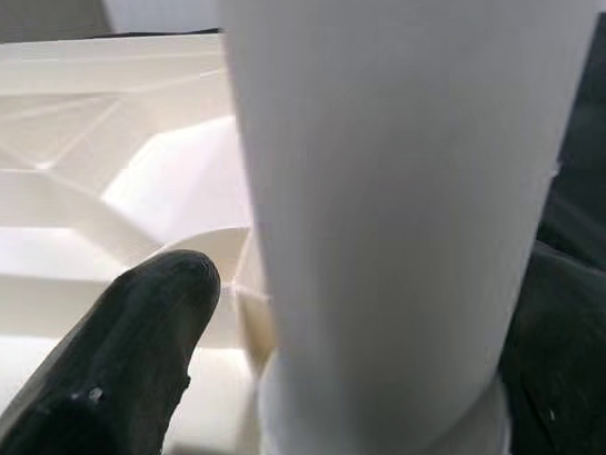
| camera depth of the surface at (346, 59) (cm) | 3.7 |
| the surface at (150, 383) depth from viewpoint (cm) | 6.5 |
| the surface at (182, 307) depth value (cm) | 7.6 |
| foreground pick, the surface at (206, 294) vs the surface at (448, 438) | surface at (448, 438) |
